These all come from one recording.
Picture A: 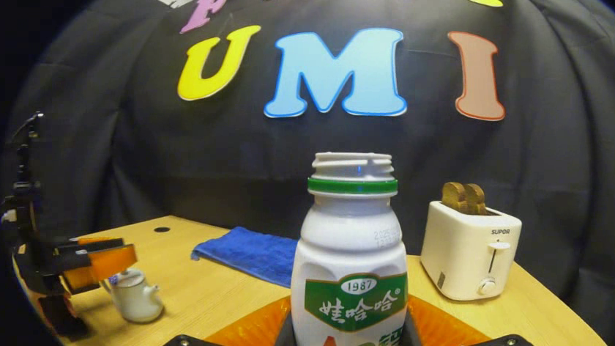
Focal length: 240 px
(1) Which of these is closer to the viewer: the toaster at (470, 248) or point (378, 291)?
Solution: Point (378, 291)
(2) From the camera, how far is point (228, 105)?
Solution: Roughly 25.1 inches
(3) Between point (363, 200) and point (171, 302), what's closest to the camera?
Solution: Point (363, 200)
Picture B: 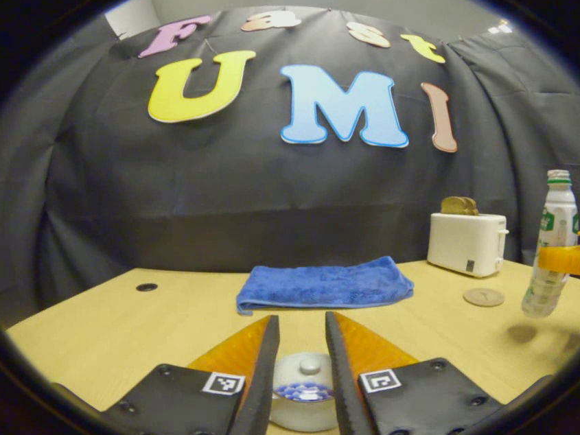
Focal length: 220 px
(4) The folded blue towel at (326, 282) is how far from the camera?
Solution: Roughly 17.2 inches
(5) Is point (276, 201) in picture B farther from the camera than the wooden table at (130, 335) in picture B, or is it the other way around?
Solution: Point (276, 201) in picture B
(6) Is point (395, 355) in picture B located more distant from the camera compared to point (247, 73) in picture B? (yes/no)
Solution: No
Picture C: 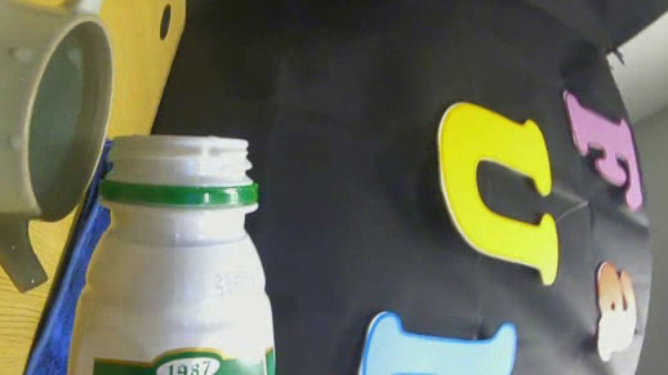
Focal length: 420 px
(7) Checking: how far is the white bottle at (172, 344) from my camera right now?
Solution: Roughly 2.9 inches
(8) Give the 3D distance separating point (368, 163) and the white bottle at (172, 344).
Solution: Roughly 21.3 inches
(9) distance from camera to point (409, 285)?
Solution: Roughly 21.5 inches
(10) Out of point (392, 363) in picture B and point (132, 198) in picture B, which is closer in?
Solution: Point (392, 363) in picture B
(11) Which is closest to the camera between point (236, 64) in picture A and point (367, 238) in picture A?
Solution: Point (367, 238) in picture A
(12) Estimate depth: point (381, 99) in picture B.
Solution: Roughly 21.8 inches
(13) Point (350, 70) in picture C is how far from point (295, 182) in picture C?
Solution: Roughly 9.9 inches
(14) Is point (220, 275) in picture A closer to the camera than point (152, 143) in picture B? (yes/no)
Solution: Yes
